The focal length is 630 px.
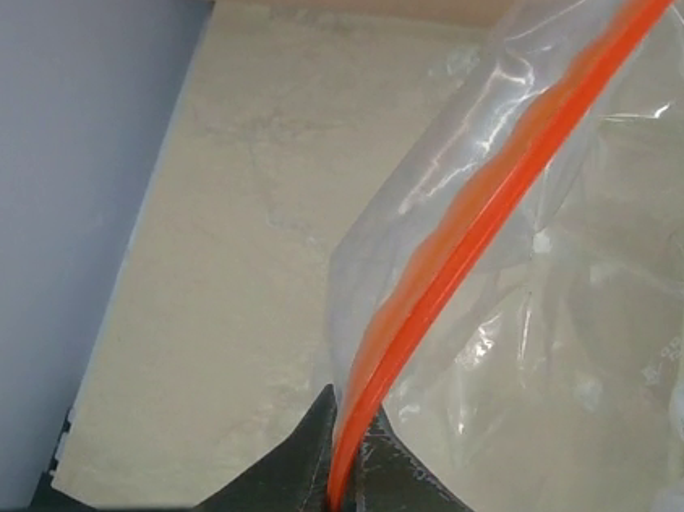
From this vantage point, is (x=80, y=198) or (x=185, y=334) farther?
(x=80, y=198)

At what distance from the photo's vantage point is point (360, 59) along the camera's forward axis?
0.441 metres

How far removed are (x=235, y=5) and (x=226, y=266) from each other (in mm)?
202

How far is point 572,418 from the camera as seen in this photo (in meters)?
0.341

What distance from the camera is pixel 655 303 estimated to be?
33.8cm

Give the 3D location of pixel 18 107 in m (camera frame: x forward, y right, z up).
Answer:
(0.424, -0.208, 0.095)

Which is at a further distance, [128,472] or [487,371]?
[128,472]

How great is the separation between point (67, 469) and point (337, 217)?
27.0cm

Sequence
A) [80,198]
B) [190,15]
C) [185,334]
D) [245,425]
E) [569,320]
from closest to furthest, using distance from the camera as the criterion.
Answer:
[569,320]
[245,425]
[185,334]
[80,198]
[190,15]

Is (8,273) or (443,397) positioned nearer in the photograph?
(443,397)

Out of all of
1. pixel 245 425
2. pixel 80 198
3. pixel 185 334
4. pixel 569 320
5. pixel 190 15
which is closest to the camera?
pixel 569 320

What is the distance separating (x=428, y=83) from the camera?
0.418 meters

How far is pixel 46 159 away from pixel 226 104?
129 millimetres

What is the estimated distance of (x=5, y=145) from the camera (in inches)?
16.57

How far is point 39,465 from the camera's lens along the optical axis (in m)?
0.493

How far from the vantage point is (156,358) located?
0.452 m

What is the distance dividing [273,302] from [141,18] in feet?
0.802

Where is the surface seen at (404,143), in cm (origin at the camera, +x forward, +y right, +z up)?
(41.5, 4.1, 7.3)

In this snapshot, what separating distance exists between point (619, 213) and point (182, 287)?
295 mm

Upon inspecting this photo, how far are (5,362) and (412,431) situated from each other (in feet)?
0.958

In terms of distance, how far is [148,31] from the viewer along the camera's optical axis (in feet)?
1.644

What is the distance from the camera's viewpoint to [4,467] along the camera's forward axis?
46.8cm

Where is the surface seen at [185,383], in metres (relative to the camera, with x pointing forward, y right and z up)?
(0.438, -0.107, -0.088)
